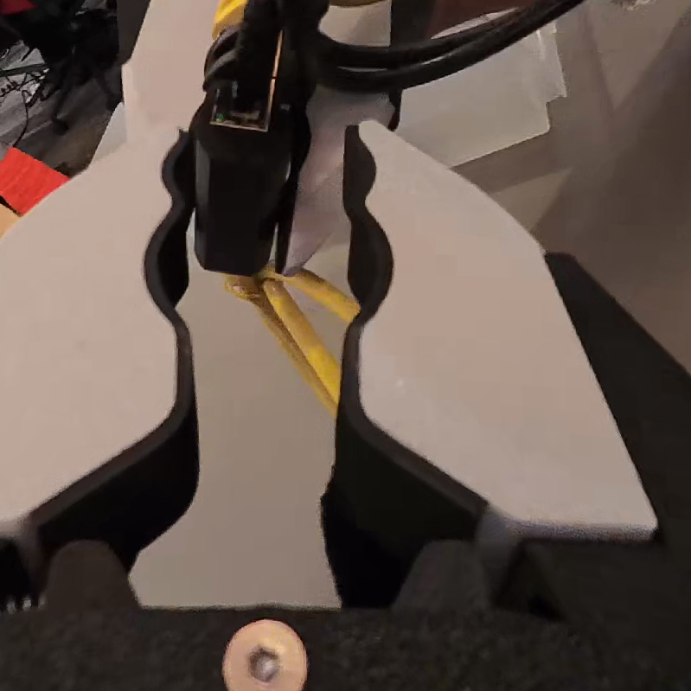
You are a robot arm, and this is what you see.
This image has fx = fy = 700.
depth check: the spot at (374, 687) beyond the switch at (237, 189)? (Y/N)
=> N
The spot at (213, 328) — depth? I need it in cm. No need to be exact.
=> around 49 centimetres
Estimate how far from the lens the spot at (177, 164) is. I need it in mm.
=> around 108 millimetres
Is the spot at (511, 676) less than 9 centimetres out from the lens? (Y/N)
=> Y
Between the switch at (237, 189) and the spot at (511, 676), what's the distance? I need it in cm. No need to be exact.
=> around 12 centimetres
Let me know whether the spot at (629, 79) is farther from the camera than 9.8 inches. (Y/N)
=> Y
